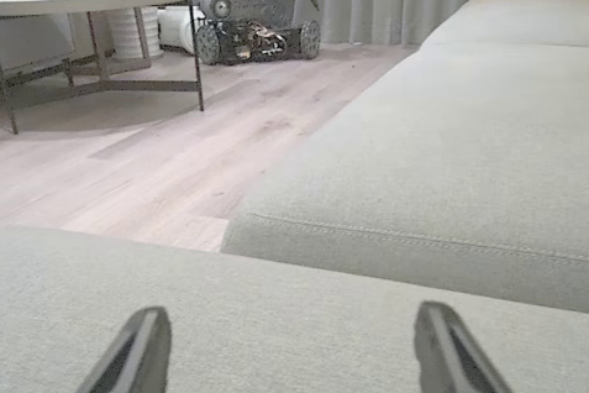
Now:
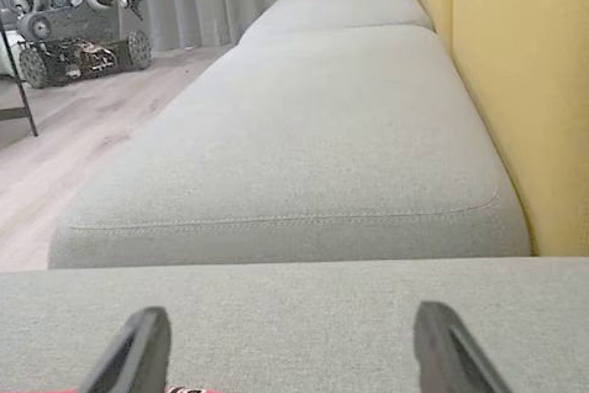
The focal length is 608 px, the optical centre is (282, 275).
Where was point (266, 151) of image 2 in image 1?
[465, 168]
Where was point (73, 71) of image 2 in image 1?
[243, 52]
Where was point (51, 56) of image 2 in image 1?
[226, 35]
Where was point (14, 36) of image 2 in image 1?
[196, 12]
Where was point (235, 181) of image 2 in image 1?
[429, 195]
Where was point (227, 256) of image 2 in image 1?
[410, 273]
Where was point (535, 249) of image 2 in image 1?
out of view
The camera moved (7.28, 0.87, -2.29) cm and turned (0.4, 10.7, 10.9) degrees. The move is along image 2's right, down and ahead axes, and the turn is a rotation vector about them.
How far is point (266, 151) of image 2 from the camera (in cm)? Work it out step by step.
Match in image 1: (465, 168)
Lens distortion: small
Without the rotation = (465, 168) rotated by (-0.4, -10.7, -10.9) degrees = (325, 155)
Disparity in x = 325 - 266 = 59 px
Pixels from centre = 325 - 282 = 43 px
Depth = (focal length * move right - pixels from centre * move ahead) / disparity = (608 * 7.28 - 43 * (-2.29)) / 59 = (4426.24 - (-98.47)) / 59 = 4524.71 / 59 = 76.7 cm
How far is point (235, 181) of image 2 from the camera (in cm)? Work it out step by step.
Match in image 1: (429, 195)
Lens distortion: small
Without the rotation = (429, 195) rotated by (-0.4, -10.7, -10.9) degrees = (297, 186)
Disparity in x = 297 - 235 = 62 px
Pixels from centre = 297 - 282 = 15 px
Depth = (focal length * move right - pixels from centre * move ahead) / disparity = (608 * 7.28 - 15 * (-2.29)) / 62 = (4426.24 - (-34.35)) / 62 = 4460.59 / 62 = 71.9 cm
